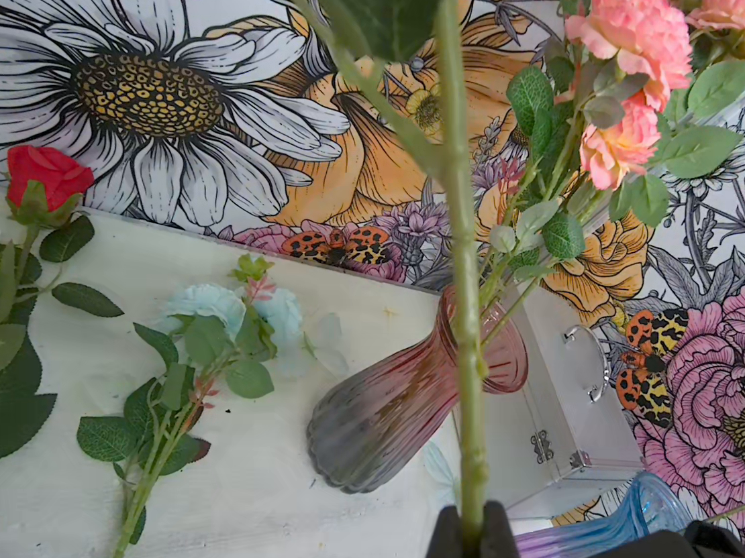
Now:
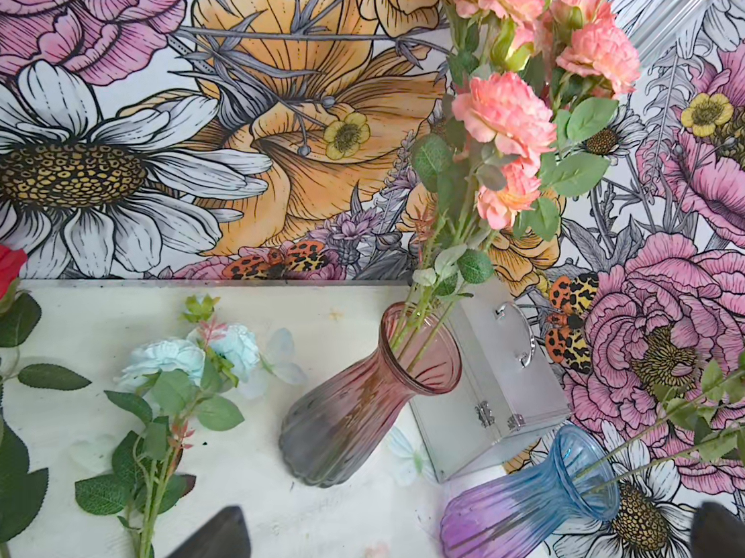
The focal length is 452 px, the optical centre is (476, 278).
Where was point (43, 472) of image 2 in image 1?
[51, 397]
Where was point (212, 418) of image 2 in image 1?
[240, 381]
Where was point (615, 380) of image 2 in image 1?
[701, 440]
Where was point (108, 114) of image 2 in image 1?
[195, 32]
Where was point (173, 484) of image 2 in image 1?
[183, 445]
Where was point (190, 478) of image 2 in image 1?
[204, 444]
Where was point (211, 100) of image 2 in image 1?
[298, 37]
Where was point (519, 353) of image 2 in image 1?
[588, 385]
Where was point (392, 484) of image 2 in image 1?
[424, 510]
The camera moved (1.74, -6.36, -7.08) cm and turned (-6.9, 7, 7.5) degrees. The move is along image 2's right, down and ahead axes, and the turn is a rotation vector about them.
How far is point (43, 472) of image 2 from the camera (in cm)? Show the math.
In image 1: (51, 397)
Lens distortion: small, but non-square pixels can throw off triangulation
Depth by eye ≈ 37.0 cm
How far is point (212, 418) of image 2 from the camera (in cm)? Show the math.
In image 1: (240, 381)
Lens distortion: small, but non-square pixels can throw off triangulation
Depth by eye ≈ 45.0 cm
